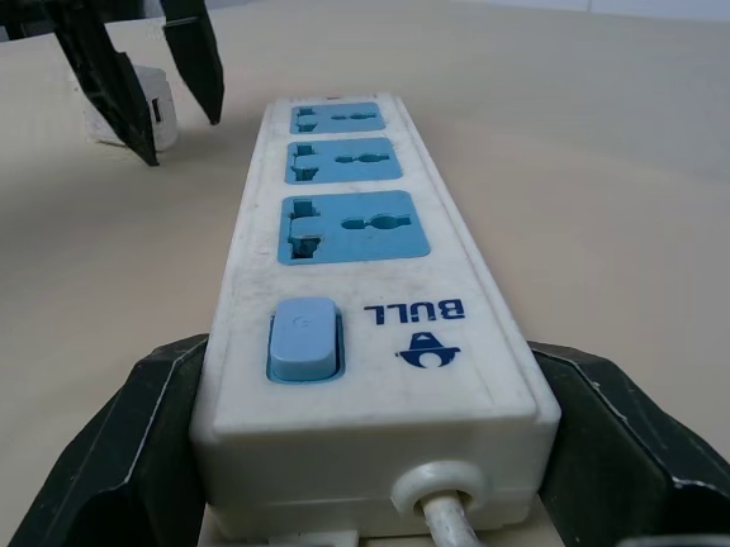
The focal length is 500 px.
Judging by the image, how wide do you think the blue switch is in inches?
0.4 in

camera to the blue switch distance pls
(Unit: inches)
3.2 in

